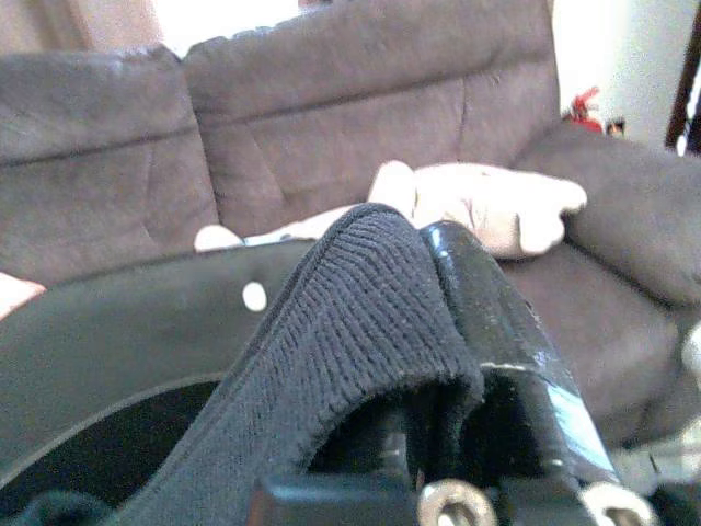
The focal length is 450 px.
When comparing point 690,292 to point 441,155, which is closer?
point 690,292

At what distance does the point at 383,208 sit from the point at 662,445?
104.0 cm

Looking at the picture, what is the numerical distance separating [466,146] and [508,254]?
0.370m

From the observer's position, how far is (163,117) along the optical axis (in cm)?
95.1

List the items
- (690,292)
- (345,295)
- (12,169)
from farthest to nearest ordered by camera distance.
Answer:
(12,169)
(690,292)
(345,295)

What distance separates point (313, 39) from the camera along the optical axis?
0.956 m

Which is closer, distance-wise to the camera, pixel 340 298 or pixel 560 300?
pixel 340 298

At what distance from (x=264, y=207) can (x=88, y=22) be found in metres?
0.648

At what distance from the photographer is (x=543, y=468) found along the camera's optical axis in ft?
0.218

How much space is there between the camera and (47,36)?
1.080 metres

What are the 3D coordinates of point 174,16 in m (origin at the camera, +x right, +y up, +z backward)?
(-0.451, 0.642, -1.134)

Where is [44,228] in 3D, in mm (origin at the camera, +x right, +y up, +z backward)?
(-626, 74, -904)

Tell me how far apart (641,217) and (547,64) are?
0.482 metres

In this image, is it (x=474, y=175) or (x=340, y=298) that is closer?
(x=340, y=298)

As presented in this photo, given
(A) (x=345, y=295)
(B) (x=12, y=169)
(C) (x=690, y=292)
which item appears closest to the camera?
(A) (x=345, y=295)

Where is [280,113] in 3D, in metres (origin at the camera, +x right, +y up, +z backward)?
(-0.152, 0.337, -0.985)

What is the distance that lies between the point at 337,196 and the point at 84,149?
54.1cm

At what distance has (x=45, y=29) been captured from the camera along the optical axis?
1.072m

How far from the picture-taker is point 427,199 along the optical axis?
83.0 centimetres

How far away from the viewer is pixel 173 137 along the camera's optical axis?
0.964 m

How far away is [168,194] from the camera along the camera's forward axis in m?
0.958

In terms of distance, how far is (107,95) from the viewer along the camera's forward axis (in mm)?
921

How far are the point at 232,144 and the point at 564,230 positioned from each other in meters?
0.716
